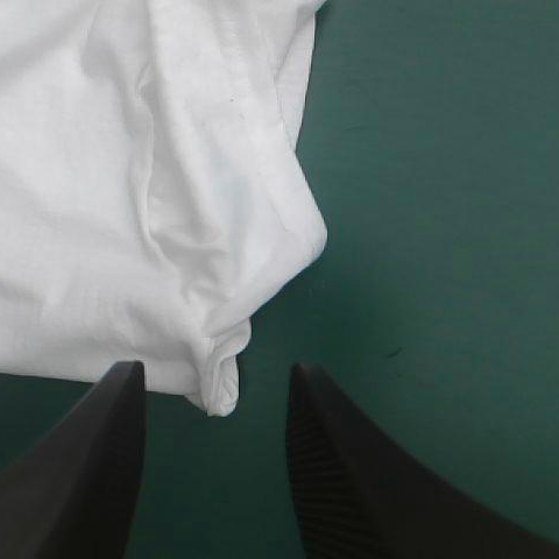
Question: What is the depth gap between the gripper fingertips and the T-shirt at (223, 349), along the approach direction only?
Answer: About 0.117 metres

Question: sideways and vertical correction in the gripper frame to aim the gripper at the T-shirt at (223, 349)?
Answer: 0.004 metres right, 0.055 metres down

